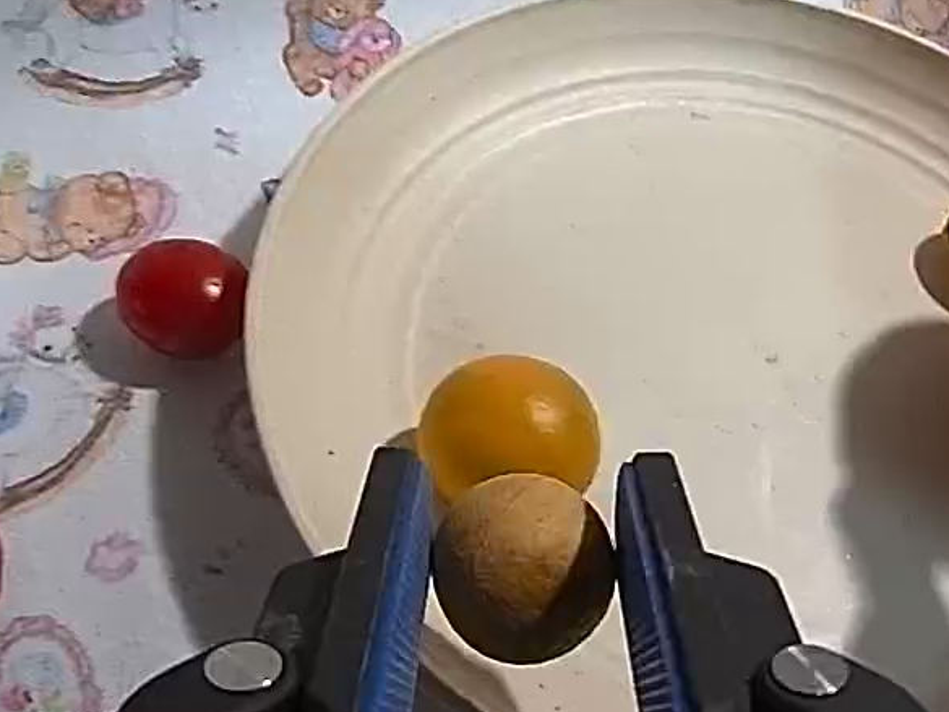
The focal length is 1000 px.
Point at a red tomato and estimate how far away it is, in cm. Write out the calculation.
Pixel: (180, 295)
Edge pixels: (173, 358), (185, 239)
Apparent size = √((185 - 173)² + (358 - 239)²) = 120 px
True size ≈ 2.3 cm
Depth = focal length · true size / apparent size = 1000 · 2.3 / 120 = 19.2 cm
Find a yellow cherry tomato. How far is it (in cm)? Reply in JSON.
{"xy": [513, 425], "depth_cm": 15.4}
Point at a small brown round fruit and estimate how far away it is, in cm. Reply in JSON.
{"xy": [526, 568], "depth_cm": 11.0}
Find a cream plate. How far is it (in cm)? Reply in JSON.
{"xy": [842, 276], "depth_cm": 20.9}
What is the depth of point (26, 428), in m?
0.176
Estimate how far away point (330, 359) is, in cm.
17.4
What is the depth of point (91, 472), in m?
0.171
